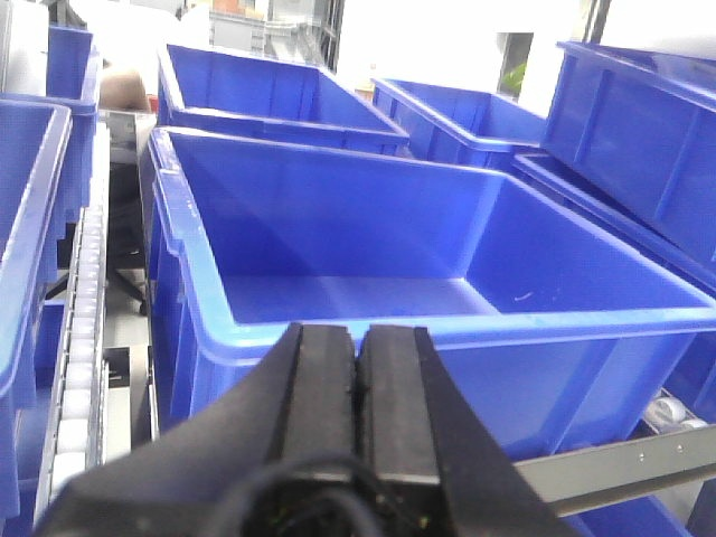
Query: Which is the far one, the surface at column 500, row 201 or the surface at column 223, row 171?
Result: surface at column 500, row 201
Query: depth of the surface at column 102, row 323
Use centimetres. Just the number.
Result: 57.1
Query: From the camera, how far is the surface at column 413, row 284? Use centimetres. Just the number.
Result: 72.0
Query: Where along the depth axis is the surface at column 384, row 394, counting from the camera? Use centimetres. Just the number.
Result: 9.3
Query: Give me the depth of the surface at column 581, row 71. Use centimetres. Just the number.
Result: 83.7
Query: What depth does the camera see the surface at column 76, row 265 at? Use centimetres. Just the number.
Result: 62.1
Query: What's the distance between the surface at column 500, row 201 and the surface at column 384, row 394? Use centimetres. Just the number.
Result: 68.4
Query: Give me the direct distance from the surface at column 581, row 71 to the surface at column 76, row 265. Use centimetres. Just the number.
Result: 74.5
